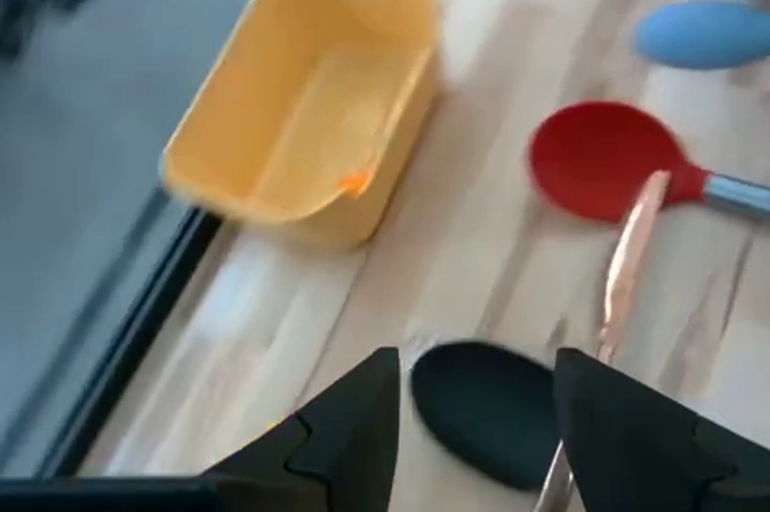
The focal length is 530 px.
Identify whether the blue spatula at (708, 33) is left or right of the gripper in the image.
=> Hmm, right.
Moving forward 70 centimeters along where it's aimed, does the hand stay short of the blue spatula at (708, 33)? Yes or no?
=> no
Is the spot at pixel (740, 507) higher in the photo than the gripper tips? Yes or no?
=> No.
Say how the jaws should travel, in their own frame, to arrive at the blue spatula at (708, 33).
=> Move the gripper 17.6 centimeters to the right, 8.8 centimeters up and 29.3 centimeters forward.
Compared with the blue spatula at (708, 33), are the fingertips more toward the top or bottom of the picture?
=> The fingertips are nearer the bottom of the picture than the blue spatula at (708, 33).
